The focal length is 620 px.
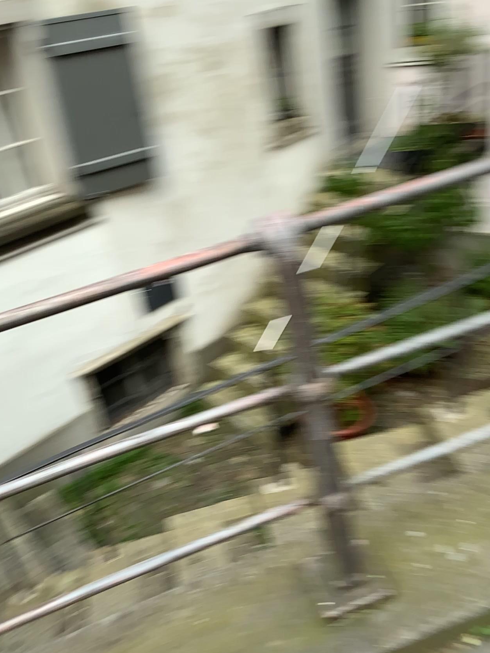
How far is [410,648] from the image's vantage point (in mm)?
1403

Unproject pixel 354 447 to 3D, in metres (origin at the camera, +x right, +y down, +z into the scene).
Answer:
(0.64, 0.71, 3.65)

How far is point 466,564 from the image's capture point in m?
1.52

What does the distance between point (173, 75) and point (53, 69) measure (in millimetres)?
1012

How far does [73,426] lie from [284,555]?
12.0 ft

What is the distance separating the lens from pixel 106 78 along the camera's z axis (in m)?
4.31

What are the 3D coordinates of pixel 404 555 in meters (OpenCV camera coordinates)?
(0.40, 0.57, 1.56)

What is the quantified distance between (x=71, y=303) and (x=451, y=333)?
74cm

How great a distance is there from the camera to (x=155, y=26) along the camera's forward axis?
4.54 metres

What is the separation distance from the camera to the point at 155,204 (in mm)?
4911

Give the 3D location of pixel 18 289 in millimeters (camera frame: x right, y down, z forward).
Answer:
(-1546, -255, 4222)

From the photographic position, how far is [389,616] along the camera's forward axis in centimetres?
144

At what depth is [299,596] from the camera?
4.99ft

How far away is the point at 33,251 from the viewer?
4311mm

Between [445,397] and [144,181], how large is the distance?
2706mm

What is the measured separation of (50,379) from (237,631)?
11.9ft

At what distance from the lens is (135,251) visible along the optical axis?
489 centimetres

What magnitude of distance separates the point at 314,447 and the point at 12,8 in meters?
3.73
